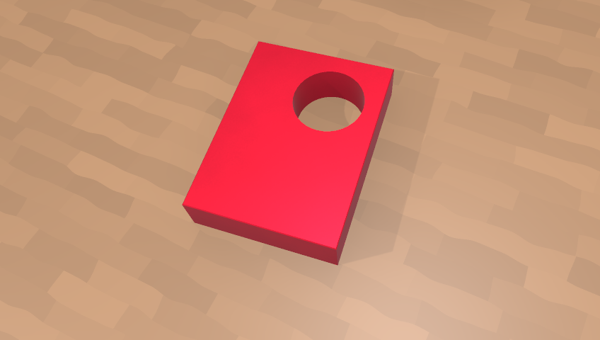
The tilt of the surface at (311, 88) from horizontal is 90°.
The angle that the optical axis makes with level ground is 62°.
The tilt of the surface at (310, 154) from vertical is 90°.
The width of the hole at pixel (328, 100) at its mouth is 0.04 m.
